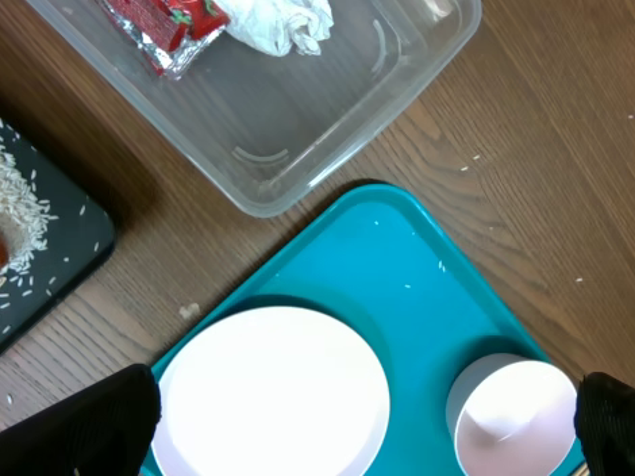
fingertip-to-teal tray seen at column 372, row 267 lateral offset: right 2 millimeters
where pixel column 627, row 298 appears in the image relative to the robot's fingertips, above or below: above
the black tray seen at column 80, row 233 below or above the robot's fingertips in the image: above
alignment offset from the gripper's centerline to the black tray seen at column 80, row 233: left 198 millimeters, down 58 millimeters
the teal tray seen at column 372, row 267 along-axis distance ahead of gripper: 245 millimeters
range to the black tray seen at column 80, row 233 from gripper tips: 285 millimeters
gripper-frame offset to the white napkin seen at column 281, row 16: left 56 millimeters, up 74 millimeters, forward 240 millimeters
